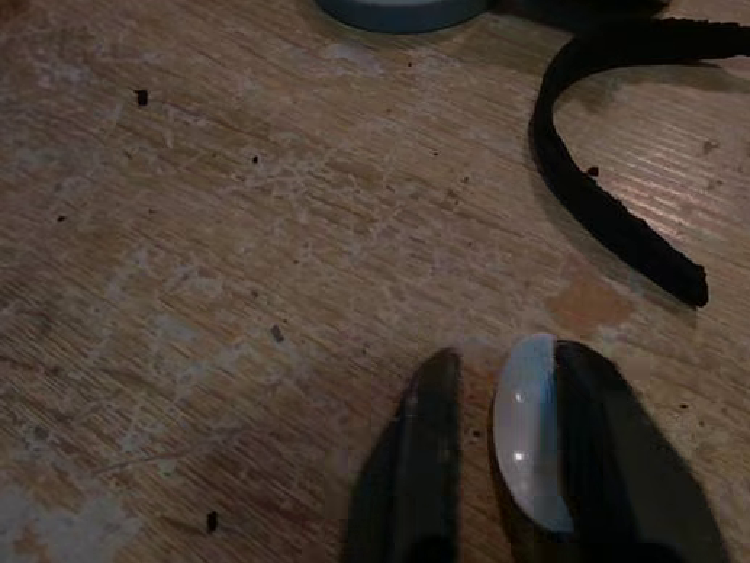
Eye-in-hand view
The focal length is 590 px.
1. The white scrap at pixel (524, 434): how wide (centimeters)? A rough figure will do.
Close to 1 cm.
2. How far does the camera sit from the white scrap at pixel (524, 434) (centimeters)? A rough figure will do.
Somewhere near 10 cm.
